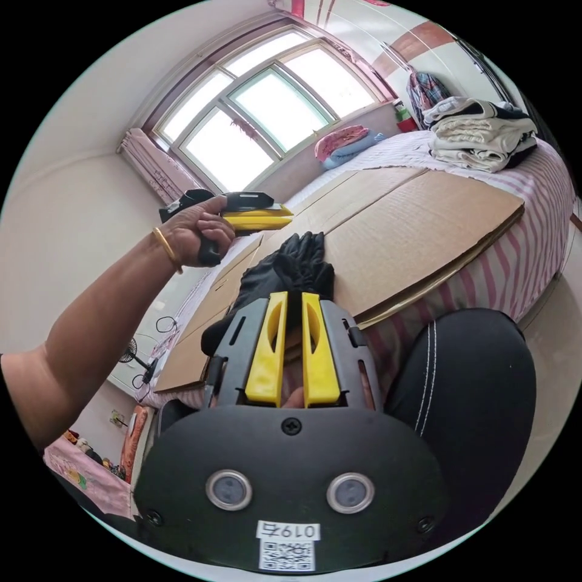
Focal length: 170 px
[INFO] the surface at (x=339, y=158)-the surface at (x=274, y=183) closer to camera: the surface at (x=339, y=158)
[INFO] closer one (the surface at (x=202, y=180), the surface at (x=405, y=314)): the surface at (x=405, y=314)
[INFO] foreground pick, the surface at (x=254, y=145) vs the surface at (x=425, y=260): the surface at (x=425, y=260)
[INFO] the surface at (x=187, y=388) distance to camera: 0.51m
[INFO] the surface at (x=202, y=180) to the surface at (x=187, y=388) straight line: 3.65m
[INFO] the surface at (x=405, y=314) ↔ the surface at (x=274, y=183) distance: 3.13m
